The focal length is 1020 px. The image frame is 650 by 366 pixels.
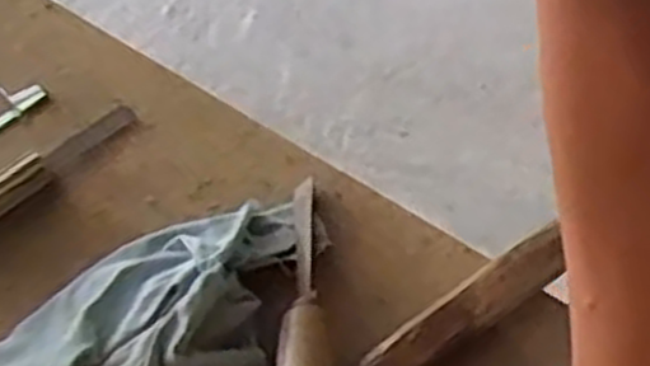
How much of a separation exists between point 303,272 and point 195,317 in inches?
3.60

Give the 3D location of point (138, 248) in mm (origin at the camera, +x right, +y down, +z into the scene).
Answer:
(-127, 44, 709)

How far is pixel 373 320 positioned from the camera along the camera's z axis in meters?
0.648

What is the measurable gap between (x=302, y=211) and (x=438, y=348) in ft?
0.496

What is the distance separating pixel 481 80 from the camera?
1507 mm

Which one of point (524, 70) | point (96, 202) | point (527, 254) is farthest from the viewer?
point (524, 70)

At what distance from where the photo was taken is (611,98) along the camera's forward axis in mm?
370

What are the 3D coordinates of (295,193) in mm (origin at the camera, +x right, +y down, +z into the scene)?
(-20, 7, 727)

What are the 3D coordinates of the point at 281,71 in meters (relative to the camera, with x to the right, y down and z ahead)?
(-0.066, -0.171, 1.557)

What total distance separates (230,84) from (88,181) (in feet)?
2.605

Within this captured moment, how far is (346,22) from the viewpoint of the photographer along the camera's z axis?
5.314ft

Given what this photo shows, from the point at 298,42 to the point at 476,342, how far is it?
1.027 metres

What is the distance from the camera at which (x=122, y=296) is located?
2.199 ft

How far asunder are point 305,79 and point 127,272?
89.8cm

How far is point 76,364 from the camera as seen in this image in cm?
64.6

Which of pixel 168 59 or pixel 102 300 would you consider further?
pixel 168 59

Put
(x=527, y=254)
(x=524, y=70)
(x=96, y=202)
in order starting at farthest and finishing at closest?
(x=524, y=70), (x=96, y=202), (x=527, y=254)

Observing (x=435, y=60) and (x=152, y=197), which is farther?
(x=435, y=60)

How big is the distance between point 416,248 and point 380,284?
0.130ft

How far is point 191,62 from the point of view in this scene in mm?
1583

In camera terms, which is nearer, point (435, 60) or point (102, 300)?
point (102, 300)

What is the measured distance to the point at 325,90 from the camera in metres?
1.532

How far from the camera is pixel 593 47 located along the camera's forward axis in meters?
0.360
